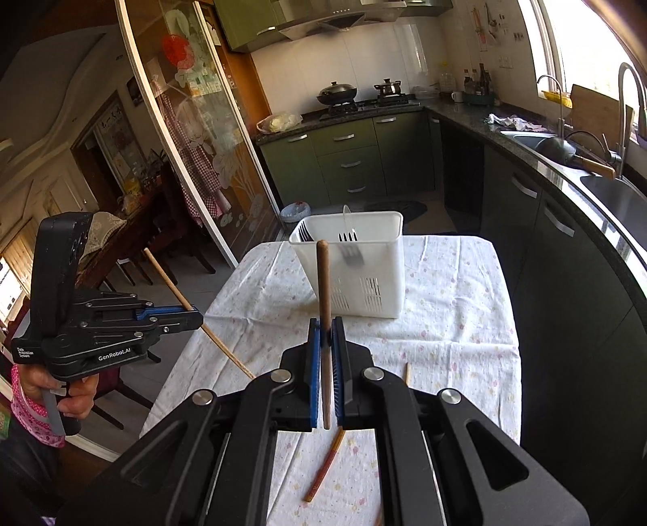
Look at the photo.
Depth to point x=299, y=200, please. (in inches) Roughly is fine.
approx. 80 inches
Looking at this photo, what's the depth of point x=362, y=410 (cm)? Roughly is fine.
approx. 7 centimetres
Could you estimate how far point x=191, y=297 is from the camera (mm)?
approx. 1780 millimetres
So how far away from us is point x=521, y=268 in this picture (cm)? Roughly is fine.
approx. 64 centimetres
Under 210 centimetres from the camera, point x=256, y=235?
yes
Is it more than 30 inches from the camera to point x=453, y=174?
yes
